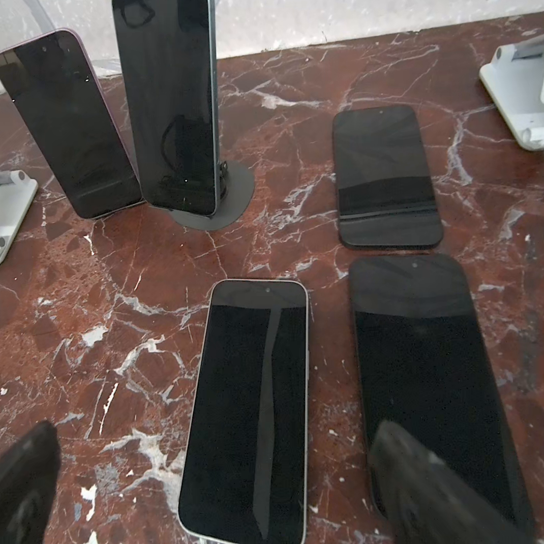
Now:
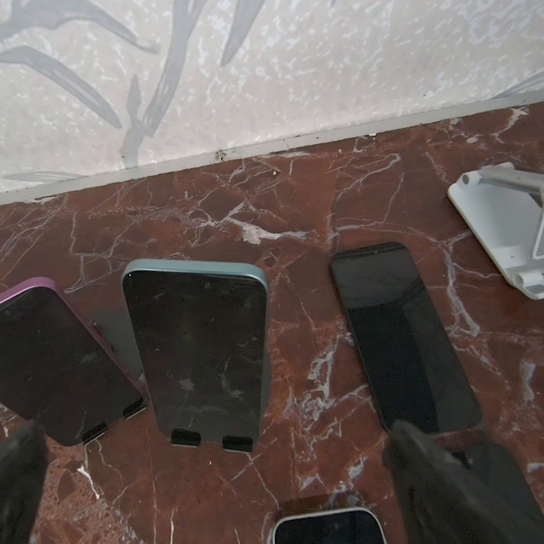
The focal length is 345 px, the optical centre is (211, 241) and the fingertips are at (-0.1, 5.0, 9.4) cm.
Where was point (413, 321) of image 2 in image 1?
[399, 164]
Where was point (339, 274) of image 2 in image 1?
[338, 128]
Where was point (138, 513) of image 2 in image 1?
[118, 267]
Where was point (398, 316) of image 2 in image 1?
[383, 158]
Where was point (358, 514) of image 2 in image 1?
[289, 284]
